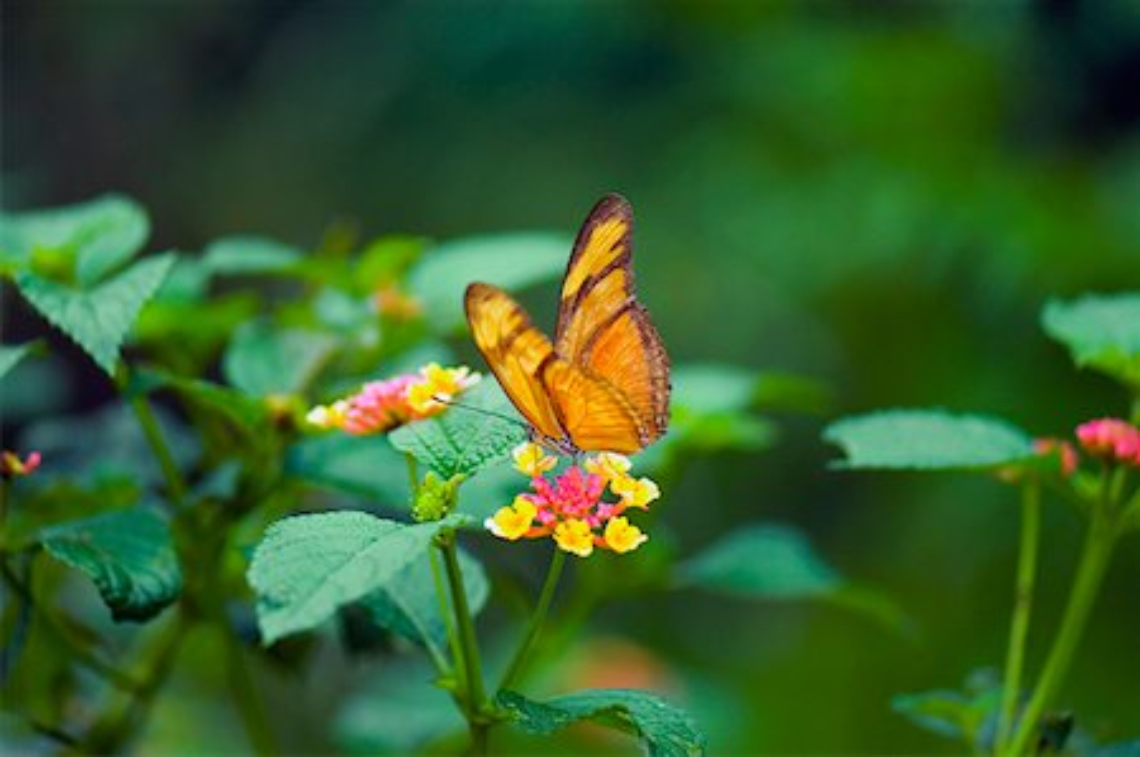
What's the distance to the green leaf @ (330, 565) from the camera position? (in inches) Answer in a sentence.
It's roughly 13.2 inches from the lens.
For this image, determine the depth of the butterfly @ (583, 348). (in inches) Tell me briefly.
Approximately 15.5 inches.
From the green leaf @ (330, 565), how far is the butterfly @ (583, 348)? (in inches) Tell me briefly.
Just about 3.1 inches.
